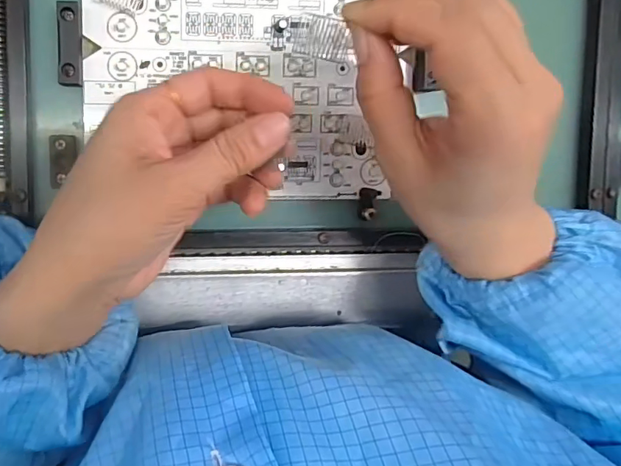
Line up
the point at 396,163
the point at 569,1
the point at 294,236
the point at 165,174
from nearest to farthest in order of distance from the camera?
the point at 165,174, the point at 396,163, the point at 294,236, the point at 569,1

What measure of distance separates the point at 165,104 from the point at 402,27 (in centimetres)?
10.2

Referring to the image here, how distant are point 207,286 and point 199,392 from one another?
9.3 centimetres

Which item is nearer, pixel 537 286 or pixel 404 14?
pixel 404 14

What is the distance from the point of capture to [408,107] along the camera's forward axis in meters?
0.210

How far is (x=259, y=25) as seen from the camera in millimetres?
274

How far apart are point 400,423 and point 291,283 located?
0.394 ft

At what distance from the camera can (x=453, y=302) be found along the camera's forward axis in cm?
26.5

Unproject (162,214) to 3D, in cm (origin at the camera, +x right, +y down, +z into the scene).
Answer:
(-5.8, -0.7, 18.0)

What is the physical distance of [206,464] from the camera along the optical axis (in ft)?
0.579

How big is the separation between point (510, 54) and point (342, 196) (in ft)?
0.454

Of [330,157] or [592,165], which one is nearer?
[330,157]

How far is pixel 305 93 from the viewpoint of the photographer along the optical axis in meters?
0.289

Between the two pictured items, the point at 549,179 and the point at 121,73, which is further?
the point at 549,179

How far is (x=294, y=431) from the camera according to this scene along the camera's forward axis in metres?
0.189

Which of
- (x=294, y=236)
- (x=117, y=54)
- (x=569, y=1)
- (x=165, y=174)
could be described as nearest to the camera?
(x=165, y=174)

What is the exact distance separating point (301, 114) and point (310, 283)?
0.338 ft

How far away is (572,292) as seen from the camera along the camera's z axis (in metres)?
0.234

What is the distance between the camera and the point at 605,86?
1.102ft

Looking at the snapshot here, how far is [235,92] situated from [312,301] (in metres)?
0.142

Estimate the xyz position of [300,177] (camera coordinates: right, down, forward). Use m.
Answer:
(-0.008, -0.035, 0.296)

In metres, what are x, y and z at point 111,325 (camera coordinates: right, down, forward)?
(-0.098, 0.045, 0.227)

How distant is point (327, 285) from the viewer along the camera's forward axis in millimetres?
304
